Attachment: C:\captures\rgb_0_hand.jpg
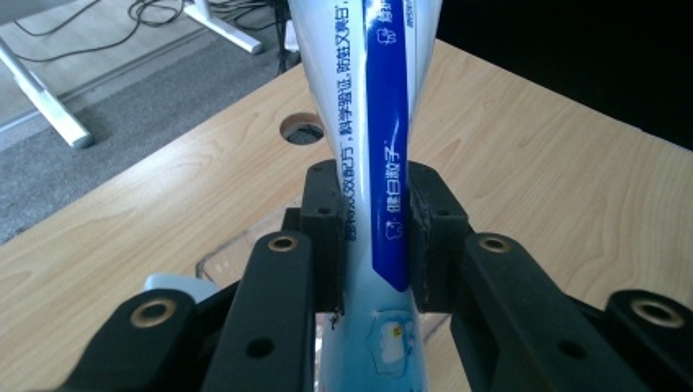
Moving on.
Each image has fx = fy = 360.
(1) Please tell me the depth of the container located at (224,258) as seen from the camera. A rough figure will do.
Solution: 0.28 m
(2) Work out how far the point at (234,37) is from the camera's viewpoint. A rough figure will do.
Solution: 1.41 m
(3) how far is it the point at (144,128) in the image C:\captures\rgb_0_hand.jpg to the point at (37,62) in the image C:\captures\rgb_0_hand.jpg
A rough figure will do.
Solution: 0.59 m
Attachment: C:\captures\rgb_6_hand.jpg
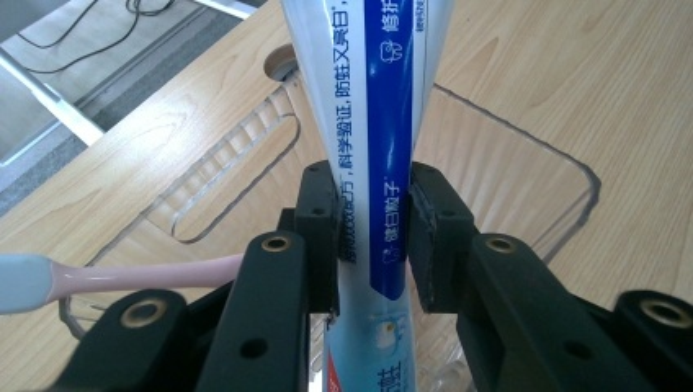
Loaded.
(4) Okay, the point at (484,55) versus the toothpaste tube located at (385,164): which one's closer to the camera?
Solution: the toothpaste tube located at (385,164)
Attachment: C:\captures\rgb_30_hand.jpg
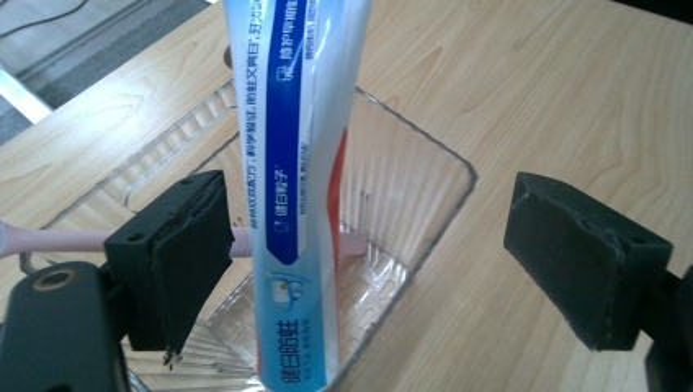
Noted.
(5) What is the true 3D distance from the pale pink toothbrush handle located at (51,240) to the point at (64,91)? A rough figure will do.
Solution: 1.32 m
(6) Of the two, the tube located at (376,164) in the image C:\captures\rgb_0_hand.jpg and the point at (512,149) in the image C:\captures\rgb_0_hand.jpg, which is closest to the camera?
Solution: the tube located at (376,164) in the image C:\captures\rgb_0_hand.jpg
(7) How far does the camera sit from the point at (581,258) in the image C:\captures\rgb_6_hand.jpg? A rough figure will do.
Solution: 0.18 m
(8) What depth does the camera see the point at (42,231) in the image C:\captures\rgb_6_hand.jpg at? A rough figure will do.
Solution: 0.24 m
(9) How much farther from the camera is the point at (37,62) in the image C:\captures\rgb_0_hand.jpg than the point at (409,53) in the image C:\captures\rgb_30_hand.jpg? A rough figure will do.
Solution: 1.02 m
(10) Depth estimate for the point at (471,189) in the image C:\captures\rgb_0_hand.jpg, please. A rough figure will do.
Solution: 0.33 m
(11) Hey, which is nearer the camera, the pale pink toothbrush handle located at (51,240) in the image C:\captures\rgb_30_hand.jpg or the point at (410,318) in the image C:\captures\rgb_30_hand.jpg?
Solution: the pale pink toothbrush handle located at (51,240) in the image C:\captures\rgb_30_hand.jpg
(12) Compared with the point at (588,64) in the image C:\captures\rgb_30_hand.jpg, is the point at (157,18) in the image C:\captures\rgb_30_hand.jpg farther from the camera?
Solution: yes
